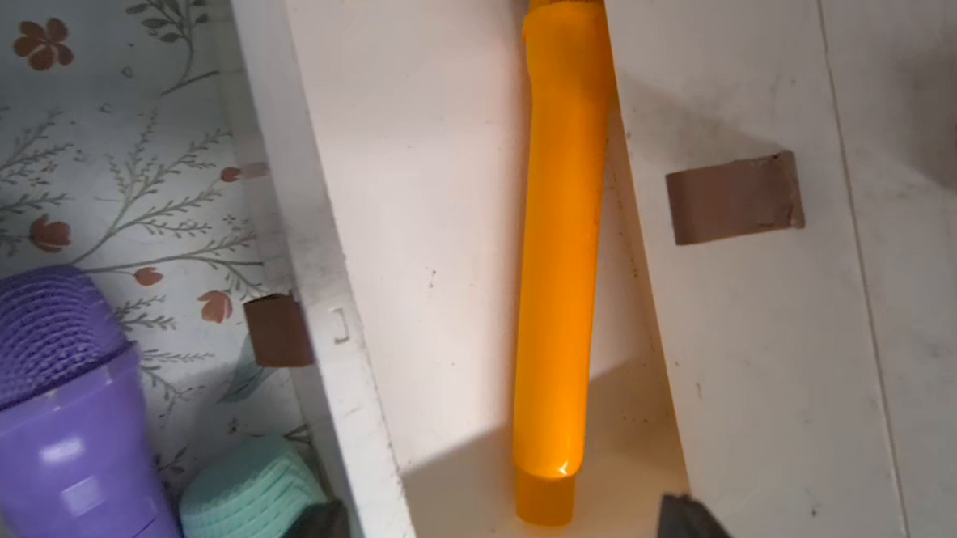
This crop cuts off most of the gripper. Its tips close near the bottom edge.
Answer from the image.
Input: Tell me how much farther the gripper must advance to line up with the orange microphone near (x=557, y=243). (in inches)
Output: 6 inches.
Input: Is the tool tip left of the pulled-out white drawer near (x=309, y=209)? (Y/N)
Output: N.
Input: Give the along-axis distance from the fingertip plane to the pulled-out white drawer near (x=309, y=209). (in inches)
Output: 3 inches.
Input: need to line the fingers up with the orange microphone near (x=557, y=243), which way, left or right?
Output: Right.
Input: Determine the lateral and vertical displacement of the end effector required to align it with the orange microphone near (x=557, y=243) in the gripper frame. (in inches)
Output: Move the gripper 1 inch to the right and 1 inch down.
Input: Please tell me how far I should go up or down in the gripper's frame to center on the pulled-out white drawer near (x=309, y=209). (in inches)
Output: Up 1 inch.
